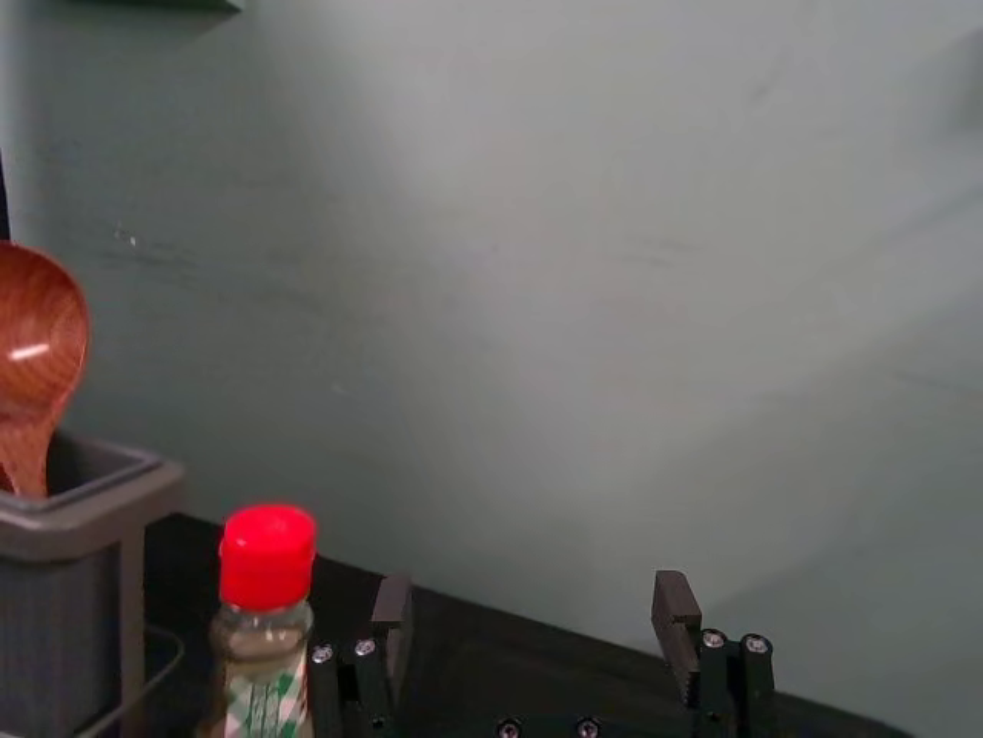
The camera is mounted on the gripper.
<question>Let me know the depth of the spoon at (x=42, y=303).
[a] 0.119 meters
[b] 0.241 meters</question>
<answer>b</answer>
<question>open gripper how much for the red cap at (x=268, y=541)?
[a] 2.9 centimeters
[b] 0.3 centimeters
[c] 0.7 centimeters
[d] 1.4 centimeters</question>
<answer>a</answer>
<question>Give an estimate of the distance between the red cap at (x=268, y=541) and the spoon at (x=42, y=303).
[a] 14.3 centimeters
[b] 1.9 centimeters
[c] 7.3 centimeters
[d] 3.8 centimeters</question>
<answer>a</answer>
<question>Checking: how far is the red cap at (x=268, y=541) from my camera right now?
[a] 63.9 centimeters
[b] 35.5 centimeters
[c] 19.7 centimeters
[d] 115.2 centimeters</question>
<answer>c</answer>
